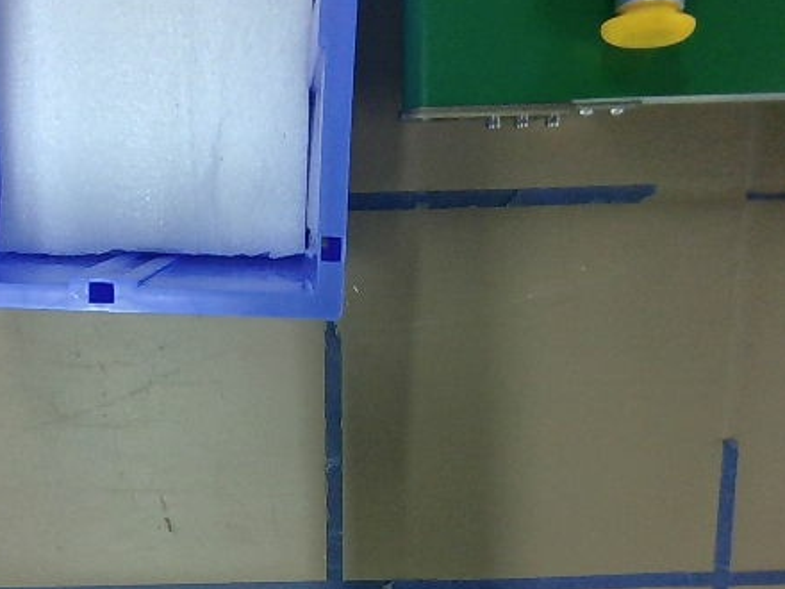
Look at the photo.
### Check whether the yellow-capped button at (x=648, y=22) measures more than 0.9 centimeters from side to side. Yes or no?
yes

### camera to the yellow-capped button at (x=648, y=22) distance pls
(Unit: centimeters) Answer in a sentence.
The distance from the camera to the yellow-capped button at (x=648, y=22) comes out to 36.8 centimeters.

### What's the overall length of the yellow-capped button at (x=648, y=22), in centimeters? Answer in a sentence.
Along its longest axis, the yellow-capped button at (x=648, y=22) measures 4.0 centimeters.

